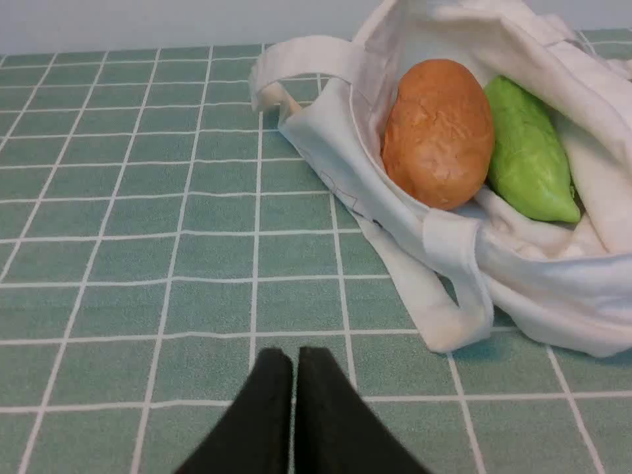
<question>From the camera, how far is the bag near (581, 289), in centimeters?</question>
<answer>about 26.7 cm</answer>
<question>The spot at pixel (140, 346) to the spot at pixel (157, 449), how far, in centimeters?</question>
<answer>about 5.7 cm</answer>
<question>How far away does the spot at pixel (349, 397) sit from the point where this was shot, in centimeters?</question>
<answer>about 9.4 cm</answer>
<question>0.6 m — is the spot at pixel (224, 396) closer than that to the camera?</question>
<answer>yes</answer>
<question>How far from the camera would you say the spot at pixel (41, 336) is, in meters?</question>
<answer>about 0.289 m</answer>
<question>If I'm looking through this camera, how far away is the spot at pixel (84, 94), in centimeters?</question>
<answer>about 47.2 cm</answer>
